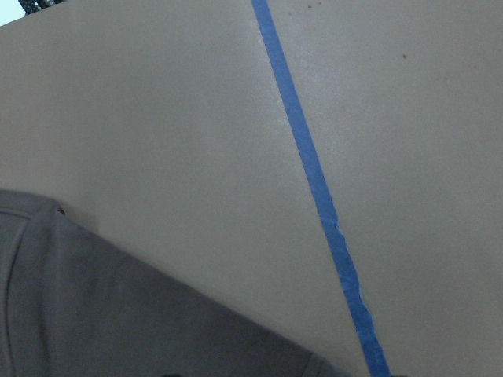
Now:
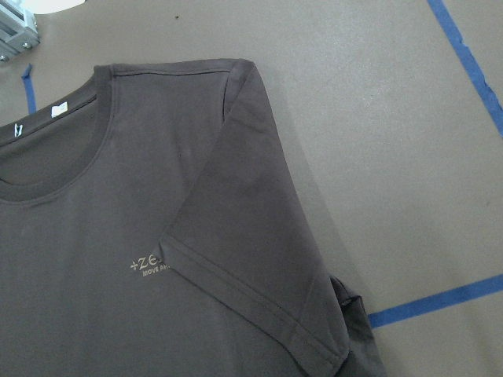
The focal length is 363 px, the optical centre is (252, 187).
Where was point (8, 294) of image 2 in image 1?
out of view
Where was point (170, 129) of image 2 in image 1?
out of view
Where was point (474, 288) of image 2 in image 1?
out of view
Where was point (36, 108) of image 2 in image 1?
out of view
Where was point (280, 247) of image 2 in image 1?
out of view
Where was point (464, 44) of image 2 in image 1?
[340, 226]
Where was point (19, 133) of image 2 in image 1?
out of view
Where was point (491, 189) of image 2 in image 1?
out of view
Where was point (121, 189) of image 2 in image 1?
out of view
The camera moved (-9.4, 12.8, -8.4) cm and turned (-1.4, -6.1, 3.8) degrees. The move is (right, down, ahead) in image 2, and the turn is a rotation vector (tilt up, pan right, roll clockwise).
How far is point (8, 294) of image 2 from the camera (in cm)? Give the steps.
Match in image 1: out of view, so can't triangulate
Depth ≈ 35.0 cm
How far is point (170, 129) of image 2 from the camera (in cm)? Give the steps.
Match in image 1: out of view, so can't triangulate
Depth ≈ 34.3 cm
